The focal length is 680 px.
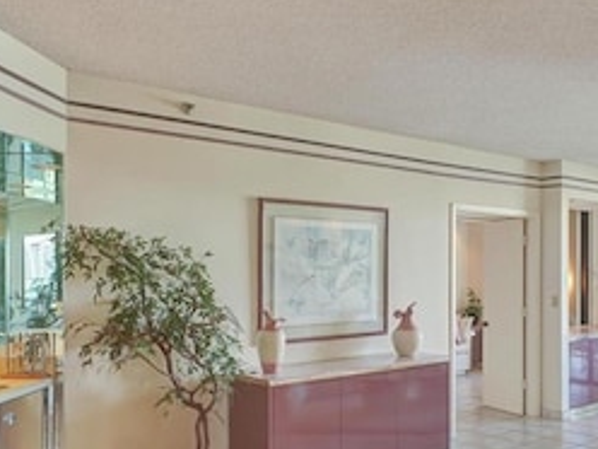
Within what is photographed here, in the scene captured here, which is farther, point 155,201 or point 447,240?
point 447,240

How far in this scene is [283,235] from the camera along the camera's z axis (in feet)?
15.9

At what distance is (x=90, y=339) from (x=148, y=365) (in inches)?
15.6

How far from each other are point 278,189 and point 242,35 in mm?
1666

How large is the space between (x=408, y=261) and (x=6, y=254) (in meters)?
3.09

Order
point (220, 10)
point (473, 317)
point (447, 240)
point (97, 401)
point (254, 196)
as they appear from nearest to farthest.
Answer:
point (220, 10) → point (97, 401) → point (254, 196) → point (447, 240) → point (473, 317)

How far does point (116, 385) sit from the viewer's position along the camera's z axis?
4.02 metres

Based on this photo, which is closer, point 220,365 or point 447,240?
point 220,365

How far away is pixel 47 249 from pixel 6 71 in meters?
0.94

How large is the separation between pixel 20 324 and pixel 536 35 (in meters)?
3.00

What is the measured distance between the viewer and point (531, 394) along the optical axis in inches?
259

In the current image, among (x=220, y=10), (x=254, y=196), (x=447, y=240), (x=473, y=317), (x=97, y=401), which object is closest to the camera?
(x=220, y=10)

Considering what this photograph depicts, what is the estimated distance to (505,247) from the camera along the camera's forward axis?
687 cm

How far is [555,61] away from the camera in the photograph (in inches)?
139

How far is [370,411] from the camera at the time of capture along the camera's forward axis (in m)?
4.64

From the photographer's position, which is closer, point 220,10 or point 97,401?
point 220,10

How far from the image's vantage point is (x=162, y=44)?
11.5 feet

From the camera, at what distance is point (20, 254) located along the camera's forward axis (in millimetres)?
3769

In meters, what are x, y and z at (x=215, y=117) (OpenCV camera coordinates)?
(-0.51, -0.68, 4.55)

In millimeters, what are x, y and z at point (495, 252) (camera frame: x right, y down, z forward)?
(2108, 306, 6993)

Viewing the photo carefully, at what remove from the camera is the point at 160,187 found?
4.28 m

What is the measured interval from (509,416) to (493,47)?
4.47 meters

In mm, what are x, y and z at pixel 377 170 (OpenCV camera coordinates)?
(654, -421, 5430)
